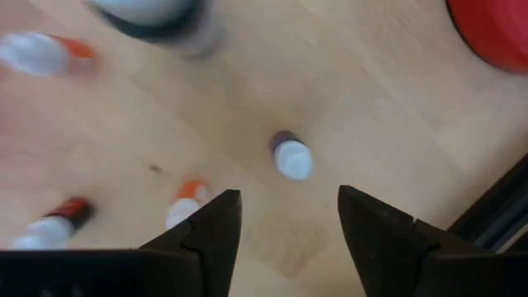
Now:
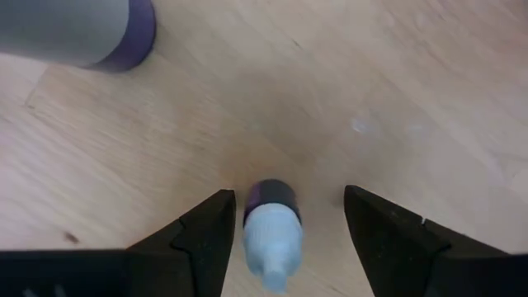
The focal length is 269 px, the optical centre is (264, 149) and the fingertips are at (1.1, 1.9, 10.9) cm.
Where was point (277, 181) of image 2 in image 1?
[288, 132]
